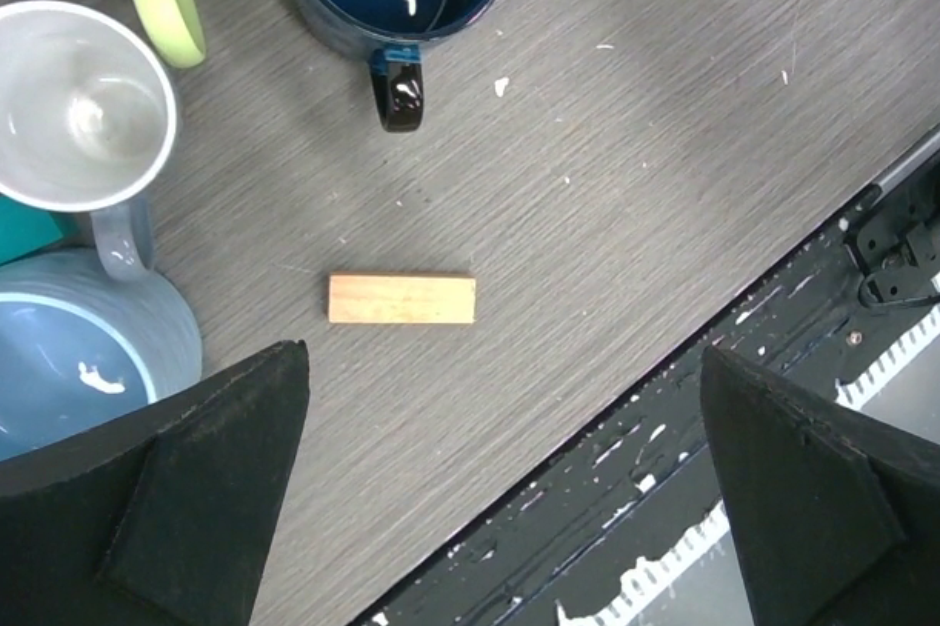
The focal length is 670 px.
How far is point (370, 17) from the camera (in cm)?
32.4
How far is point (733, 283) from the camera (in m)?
0.422
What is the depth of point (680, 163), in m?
0.397
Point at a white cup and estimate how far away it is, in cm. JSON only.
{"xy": [59, 105], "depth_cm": 27.5}
